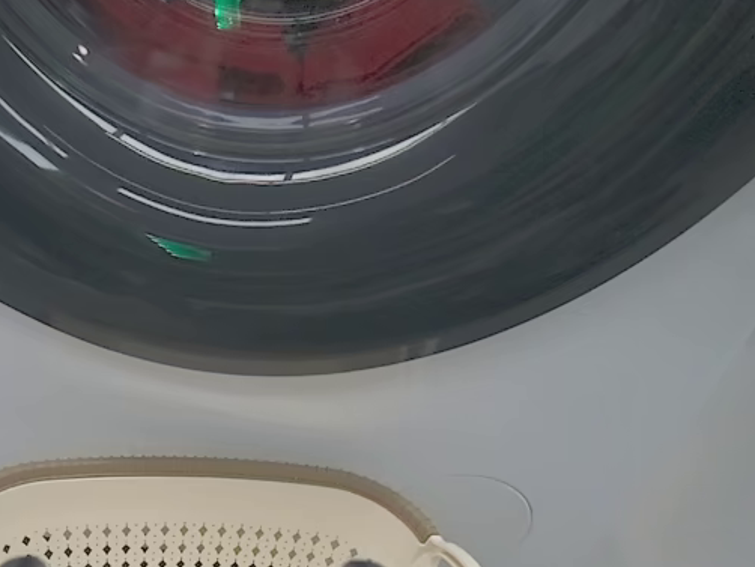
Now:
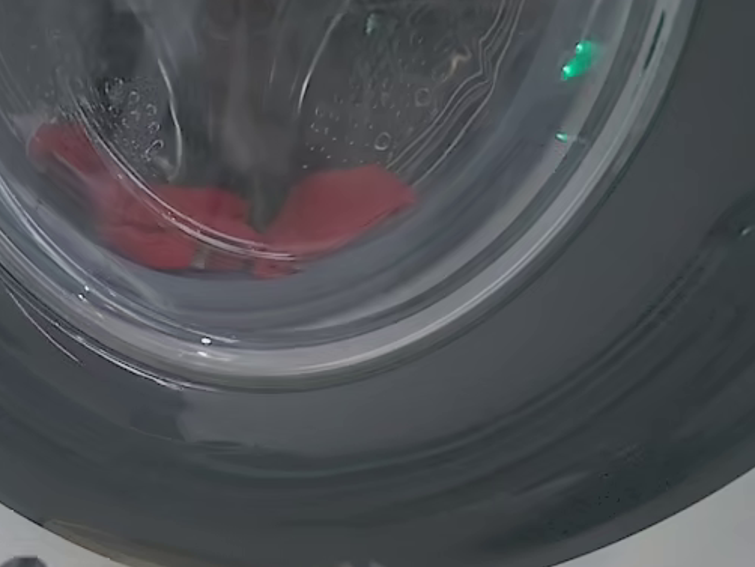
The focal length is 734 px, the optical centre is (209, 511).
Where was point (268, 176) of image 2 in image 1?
out of view
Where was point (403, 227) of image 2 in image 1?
[463, 49]
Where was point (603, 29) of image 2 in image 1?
out of view
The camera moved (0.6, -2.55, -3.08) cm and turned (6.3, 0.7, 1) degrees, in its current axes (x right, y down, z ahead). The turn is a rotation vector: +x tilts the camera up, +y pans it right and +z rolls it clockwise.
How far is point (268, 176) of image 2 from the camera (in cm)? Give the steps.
In image 1: out of view, so can't triangulate
Depth by eye ≈ 39.5 cm
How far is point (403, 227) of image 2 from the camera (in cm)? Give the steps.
In image 1: (463, 49)
Lens distortion: too large to triangulate
Depth by eye ≈ 37.0 cm
